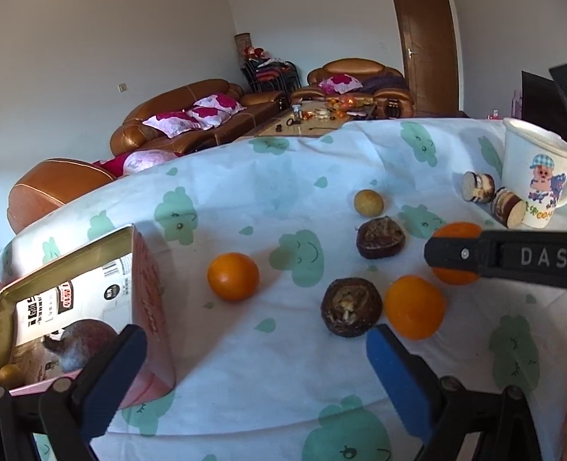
The open tin seen at <87, 298> is how far from the camera? [mm] Answer: Roughly 209 mm.
What's the front-to-back distance from the spot at pixel <171, 208> to the spot at pixel <171, 78>, relative to the camera? [mm] Answer: Roughly 2444 mm.
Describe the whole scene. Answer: A robot gripper reaches over a table covered with a pale cloth printed with green cartoon shapes. Small orange fruits, dark brown round items and a printed mug sit on the cloth, with an open box at the left. Behind the table is a living room with brown sofas, pink and white cushions, a low table and a wooden door.
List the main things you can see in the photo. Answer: Small orange fruits, dark brown round items, open box, printed mug, tablecloth, sofas, gripper
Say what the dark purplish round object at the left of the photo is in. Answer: It is inside the open box, next to a white printed label.
How far off is the spot at pixel <95, 56> from whoever took this picture? [mm] Answer: Roughly 1755 mm.
